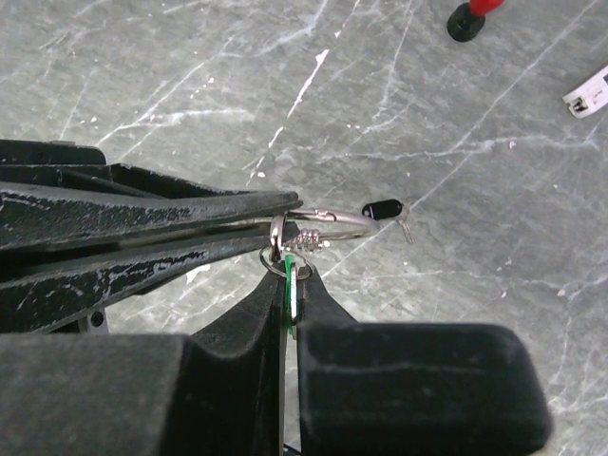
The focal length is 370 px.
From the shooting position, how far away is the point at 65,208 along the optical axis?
0.303ft

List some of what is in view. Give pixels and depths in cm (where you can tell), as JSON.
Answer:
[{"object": "green-headed key", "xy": [287, 297], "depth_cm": 10.4}, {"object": "white tag", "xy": [589, 90], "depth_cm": 45.1}, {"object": "black-headed key", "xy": [382, 210], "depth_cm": 44.8}, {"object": "small ring", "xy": [275, 256]}, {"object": "red-and-black knob", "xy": [470, 15], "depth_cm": 44.0}]

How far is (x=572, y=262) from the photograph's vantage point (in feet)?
1.52

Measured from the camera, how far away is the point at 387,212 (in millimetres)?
448

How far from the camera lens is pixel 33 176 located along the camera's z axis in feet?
0.39

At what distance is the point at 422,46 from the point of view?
0.47 meters

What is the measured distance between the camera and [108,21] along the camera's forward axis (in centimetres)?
44.2

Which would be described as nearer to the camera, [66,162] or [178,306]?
[66,162]

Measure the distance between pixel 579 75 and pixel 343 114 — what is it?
1.041 ft

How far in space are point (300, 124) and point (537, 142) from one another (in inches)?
11.86

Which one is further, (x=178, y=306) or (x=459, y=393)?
(x=178, y=306)

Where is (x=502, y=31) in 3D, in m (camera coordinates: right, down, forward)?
(0.246, -0.249, 0.477)

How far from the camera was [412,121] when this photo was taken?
46.0 cm

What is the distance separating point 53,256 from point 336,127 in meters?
0.39

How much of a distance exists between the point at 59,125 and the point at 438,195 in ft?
1.50

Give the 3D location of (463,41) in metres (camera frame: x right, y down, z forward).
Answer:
(0.193, -0.233, 0.469)

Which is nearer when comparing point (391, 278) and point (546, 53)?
point (391, 278)

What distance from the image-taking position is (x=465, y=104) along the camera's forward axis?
46.7 centimetres
